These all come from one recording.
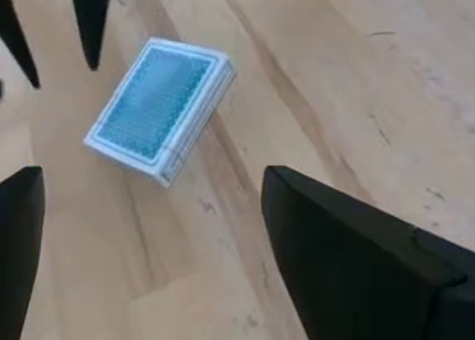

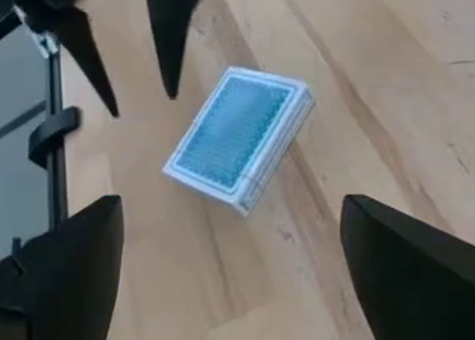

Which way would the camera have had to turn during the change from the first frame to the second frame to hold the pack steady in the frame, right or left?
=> right
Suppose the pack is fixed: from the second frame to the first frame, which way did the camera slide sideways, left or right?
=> right
